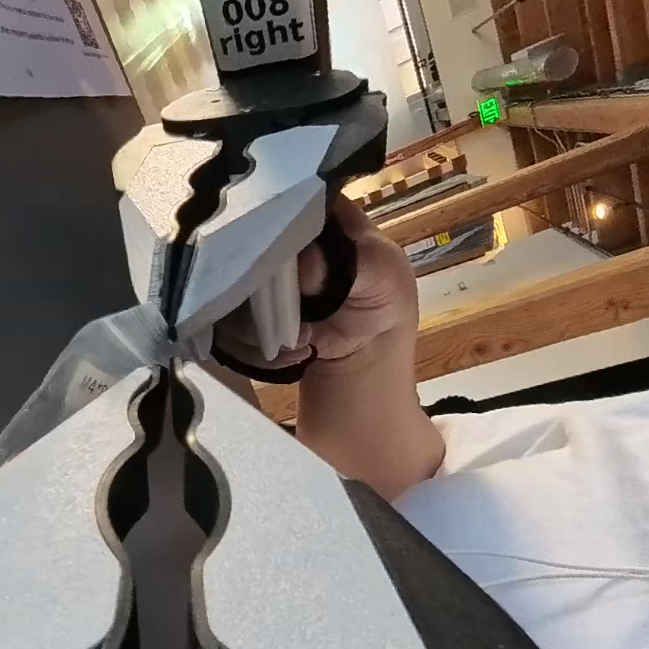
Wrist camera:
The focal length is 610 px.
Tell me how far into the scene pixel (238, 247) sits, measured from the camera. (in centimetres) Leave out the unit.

15.4

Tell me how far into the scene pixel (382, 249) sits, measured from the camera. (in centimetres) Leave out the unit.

27.6

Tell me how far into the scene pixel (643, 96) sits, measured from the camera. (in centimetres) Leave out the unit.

510.9

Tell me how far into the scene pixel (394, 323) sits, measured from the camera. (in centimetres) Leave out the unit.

29.8

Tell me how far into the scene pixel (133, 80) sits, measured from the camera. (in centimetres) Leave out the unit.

385.9

